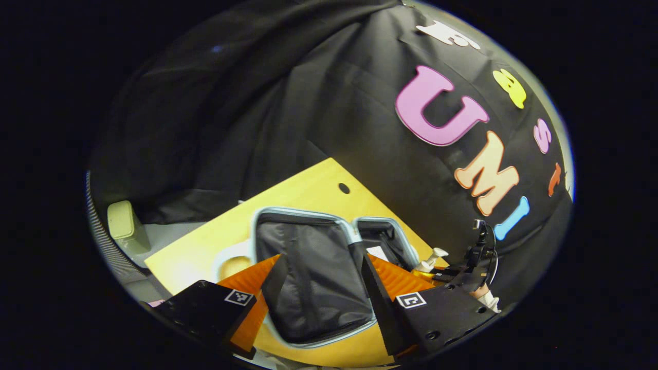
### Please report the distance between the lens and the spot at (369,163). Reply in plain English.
The spot at (369,163) sits about 0.671 m away.

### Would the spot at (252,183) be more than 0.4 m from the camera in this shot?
yes

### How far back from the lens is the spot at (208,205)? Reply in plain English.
The depth is 0.756 m.

